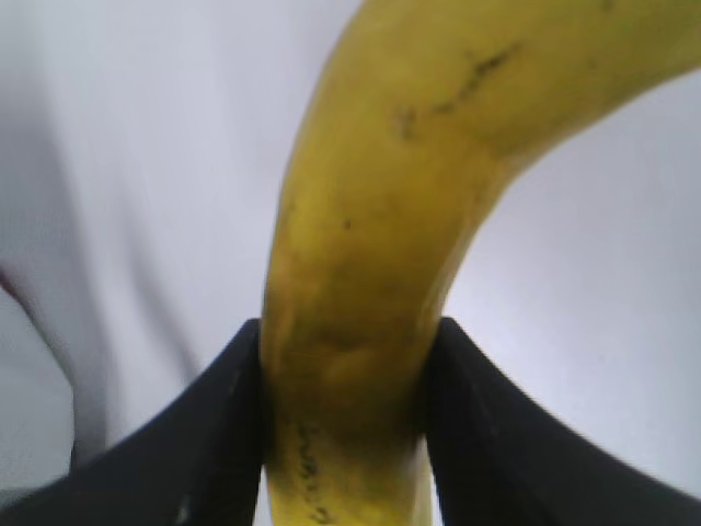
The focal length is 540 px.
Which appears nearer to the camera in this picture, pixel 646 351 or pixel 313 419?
pixel 313 419

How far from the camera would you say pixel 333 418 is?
0.10 m

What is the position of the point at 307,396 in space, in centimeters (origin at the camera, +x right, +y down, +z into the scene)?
(-0.8, 2.7, 9.4)

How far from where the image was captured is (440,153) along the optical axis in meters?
0.07

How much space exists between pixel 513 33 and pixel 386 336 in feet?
0.16

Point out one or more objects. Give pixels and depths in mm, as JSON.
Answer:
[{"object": "banana", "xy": [362, 274], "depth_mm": 83}]

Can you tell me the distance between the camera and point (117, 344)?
232 millimetres

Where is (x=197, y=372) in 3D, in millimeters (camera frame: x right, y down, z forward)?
(-64, 53, 224)

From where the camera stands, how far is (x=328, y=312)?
0.09m

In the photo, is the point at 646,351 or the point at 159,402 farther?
the point at 159,402

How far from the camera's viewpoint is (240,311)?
0.700 ft

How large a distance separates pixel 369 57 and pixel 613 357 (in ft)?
0.49

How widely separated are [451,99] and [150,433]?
0.06 m

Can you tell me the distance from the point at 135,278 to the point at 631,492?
0.20 m

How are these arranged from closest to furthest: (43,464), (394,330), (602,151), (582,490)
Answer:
(582,490)
(394,330)
(602,151)
(43,464)

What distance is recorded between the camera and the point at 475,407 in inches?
3.24

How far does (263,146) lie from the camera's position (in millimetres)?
197

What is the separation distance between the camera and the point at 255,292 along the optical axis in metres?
0.21
